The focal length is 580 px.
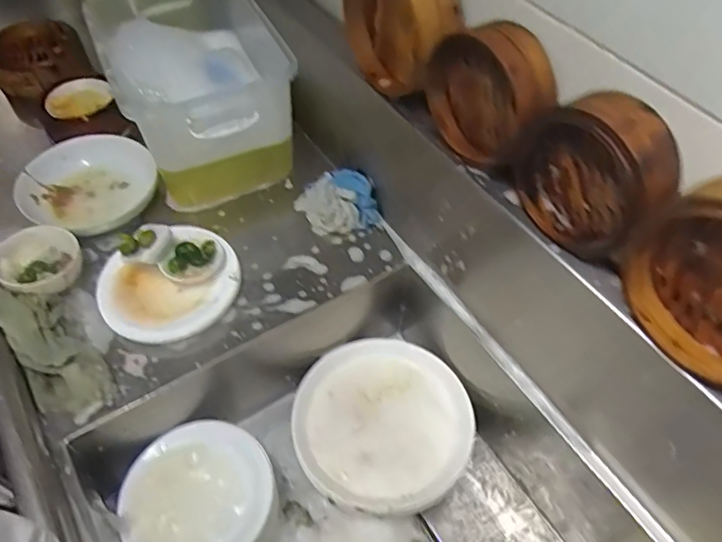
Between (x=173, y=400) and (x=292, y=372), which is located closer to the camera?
(x=173, y=400)

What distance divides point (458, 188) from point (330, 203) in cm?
20.3

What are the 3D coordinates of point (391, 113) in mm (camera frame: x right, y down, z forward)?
(47, -244, 895)

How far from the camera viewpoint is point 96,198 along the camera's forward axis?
94.6cm

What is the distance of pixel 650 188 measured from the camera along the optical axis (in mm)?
487

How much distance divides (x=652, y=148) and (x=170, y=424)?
0.67 metres

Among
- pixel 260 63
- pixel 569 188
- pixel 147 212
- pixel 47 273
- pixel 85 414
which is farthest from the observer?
pixel 260 63

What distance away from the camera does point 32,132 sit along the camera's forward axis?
1205mm

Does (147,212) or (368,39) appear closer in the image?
(368,39)

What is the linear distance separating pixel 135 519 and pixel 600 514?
625 mm

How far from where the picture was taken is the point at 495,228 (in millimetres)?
927

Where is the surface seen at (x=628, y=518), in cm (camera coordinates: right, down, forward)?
(36.7, 33.9, 79.1)

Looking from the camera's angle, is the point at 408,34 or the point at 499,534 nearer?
the point at 408,34

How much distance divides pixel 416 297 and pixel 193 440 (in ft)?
1.37

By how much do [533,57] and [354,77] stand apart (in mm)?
332

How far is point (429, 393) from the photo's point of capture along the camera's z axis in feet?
2.77

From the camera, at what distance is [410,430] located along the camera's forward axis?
82.5cm

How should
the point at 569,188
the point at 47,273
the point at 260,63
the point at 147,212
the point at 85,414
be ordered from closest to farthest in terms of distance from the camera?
1. the point at 569,188
2. the point at 85,414
3. the point at 47,273
4. the point at 147,212
5. the point at 260,63

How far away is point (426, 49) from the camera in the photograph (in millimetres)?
672

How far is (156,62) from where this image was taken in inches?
40.58

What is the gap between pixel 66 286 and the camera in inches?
31.47

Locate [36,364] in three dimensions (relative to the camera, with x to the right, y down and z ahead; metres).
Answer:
(-0.409, 0.118, 0.726)

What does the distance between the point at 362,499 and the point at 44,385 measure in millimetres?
435
